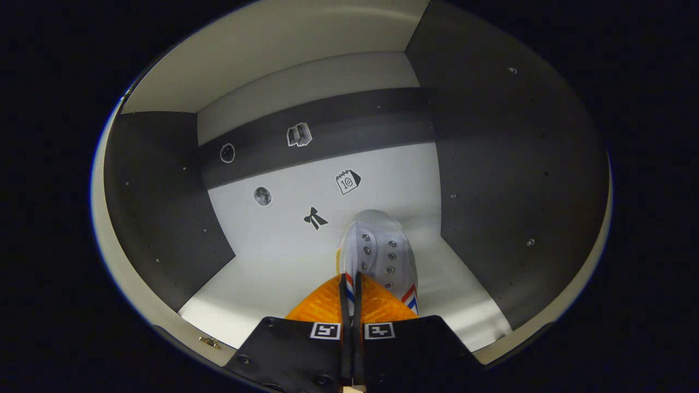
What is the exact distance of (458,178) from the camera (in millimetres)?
213

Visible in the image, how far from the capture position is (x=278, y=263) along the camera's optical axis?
32.8 cm

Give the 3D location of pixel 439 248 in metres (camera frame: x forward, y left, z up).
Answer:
(0.282, -0.163, -0.099)

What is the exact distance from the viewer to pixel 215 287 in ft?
0.773

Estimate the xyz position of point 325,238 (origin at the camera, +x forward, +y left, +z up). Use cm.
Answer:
(32.7, 4.8, -8.3)

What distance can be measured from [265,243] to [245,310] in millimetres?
181

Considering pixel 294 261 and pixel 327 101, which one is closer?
pixel 327 101

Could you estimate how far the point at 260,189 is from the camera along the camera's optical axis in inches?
11.91

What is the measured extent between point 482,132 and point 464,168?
7.0 centimetres

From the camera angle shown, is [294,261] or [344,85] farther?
[294,261]

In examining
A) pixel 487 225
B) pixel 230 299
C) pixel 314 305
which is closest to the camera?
pixel 314 305

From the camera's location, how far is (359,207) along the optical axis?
1.000 ft

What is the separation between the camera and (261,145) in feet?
0.908

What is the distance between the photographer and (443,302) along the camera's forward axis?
0.535ft

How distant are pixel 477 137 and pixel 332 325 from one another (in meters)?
0.219

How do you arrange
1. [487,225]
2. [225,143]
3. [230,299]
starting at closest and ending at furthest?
1. [487,225]
2. [230,299]
3. [225,143]

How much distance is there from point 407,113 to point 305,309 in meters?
0.316

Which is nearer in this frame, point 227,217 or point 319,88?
point 319,88

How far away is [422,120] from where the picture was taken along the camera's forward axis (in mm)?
251

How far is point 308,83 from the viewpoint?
238mm

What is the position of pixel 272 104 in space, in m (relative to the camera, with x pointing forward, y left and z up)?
(0.252, 0.144, 0.199)

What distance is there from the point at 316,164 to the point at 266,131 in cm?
12.0

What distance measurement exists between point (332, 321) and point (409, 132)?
296 mm
